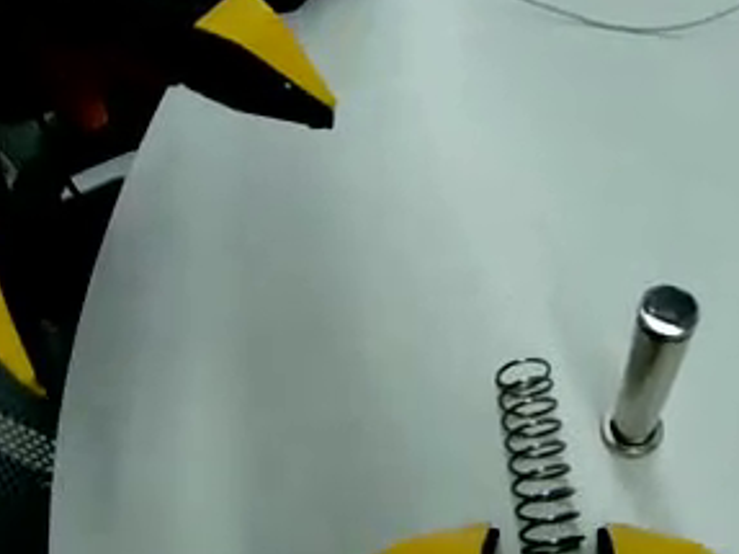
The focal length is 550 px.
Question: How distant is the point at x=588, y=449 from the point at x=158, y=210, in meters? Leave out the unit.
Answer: 0.218

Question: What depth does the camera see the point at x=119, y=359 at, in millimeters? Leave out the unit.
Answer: 199

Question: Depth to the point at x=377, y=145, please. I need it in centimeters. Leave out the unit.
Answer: 23.8

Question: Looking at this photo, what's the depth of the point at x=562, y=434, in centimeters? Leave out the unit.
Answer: 13.5

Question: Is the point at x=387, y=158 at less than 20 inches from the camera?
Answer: yes

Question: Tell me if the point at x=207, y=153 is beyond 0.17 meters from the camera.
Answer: yes

